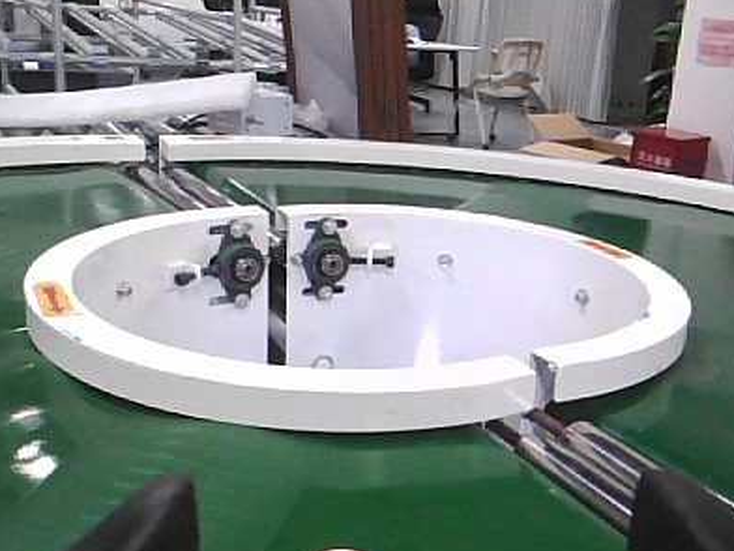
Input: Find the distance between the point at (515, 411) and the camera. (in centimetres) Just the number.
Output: 69.7
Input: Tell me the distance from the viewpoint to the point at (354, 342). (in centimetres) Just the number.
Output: 121.7
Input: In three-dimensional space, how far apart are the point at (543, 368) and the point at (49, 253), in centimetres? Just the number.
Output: 50.1
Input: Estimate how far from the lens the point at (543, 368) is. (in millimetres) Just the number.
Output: 711
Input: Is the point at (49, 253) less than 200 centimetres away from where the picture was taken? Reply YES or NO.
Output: YES
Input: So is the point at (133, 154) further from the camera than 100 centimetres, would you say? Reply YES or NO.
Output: YES
